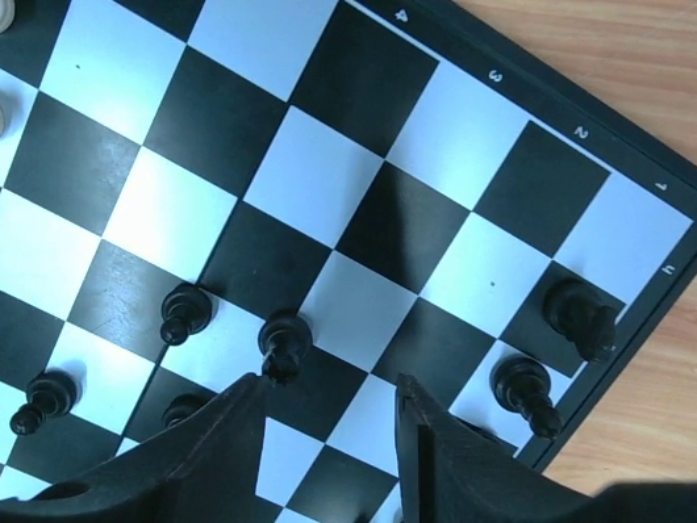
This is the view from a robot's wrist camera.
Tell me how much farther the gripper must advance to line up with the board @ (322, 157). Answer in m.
0.063 m.

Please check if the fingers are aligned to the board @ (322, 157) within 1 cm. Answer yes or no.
No.

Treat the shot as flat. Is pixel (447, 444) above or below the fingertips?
Below.

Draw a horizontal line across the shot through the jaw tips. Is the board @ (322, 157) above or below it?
Above.

